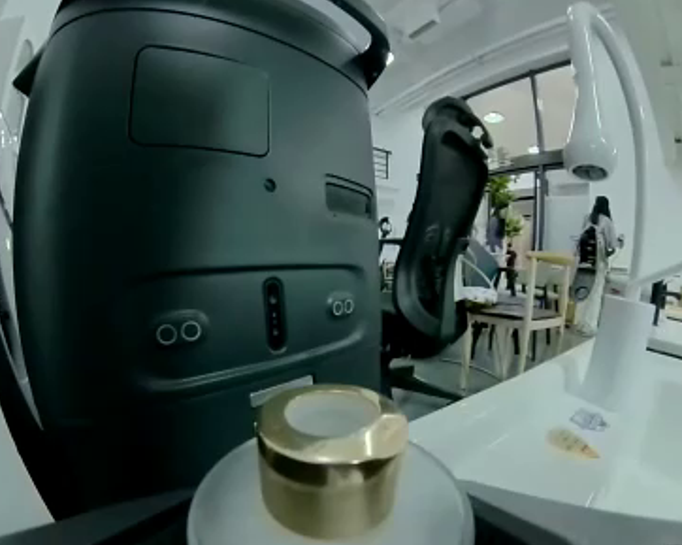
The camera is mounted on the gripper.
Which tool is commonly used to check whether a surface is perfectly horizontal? A spirit level.
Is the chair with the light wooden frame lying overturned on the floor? No, it is upright.
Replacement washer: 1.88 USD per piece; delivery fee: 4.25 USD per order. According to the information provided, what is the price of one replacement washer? One replacement washer costs 1.88 USD.
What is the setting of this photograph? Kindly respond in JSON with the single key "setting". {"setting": "indoor room"}
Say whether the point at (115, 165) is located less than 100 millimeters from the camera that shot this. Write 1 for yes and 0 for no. 0
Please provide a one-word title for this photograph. Workspace
